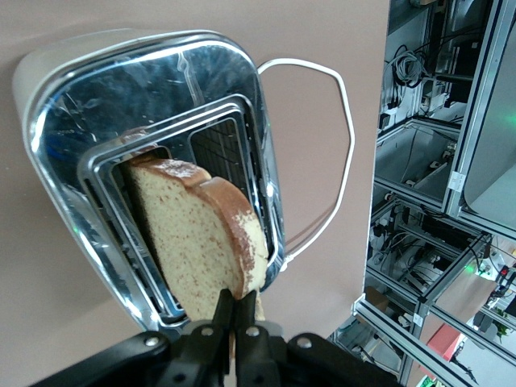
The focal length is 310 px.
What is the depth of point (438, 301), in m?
1.679
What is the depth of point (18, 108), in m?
0.260
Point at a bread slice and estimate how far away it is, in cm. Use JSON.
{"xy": [203, 229], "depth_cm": 15.0}
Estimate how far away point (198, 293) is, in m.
0.183
